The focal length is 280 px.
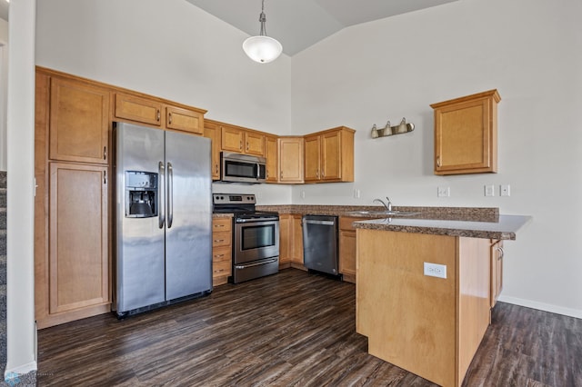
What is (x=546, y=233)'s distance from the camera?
9.00 feet

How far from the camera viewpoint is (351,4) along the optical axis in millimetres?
3725

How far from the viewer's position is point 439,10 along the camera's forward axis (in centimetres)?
342

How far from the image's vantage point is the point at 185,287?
298 cm

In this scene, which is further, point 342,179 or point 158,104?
point 342,179

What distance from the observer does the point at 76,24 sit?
9.55 feet

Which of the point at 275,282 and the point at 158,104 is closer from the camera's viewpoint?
the point at 158,104

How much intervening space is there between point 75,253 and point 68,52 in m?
2.03

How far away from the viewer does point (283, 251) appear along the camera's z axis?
432 cm

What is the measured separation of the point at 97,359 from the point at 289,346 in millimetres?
1328

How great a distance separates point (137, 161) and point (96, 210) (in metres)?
0.59

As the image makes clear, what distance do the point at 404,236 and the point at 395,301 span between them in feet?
1.43

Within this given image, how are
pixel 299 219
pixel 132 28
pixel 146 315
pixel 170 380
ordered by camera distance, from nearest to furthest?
pixel 170 380 < pixel 146 315 < pixel 132 28 < pixel 299 219

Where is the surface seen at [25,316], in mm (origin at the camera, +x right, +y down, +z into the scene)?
(-1663, 770, 1758)

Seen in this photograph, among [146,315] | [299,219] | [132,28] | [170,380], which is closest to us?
[170,380]

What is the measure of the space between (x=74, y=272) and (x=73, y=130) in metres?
1.28

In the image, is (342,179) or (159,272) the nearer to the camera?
(159,272)

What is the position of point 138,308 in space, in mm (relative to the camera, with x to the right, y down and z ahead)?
(-1443, 1090, 2664)

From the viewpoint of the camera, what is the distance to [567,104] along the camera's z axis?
2.64 metres

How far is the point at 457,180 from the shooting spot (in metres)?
3.23

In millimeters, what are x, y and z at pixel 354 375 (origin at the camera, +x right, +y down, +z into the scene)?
(393, 1134, 1748)

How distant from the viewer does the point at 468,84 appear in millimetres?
3191

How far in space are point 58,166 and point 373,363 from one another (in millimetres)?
2971
